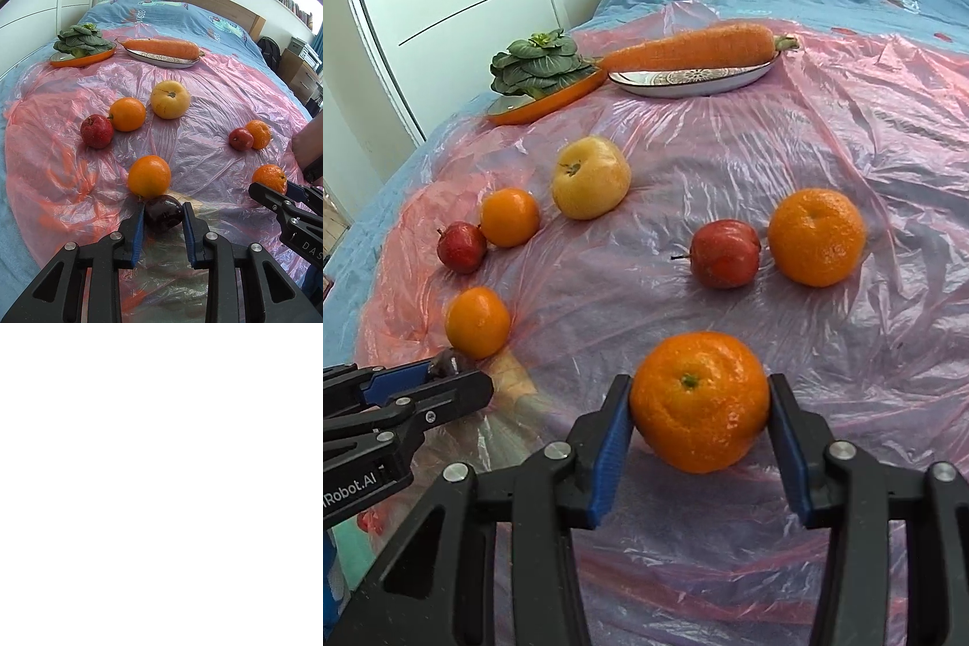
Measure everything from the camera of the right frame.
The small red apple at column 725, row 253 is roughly 3.1 centimeters across.
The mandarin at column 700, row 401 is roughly 4.2 centimeters across.
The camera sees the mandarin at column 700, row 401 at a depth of 9.3 centimeters.
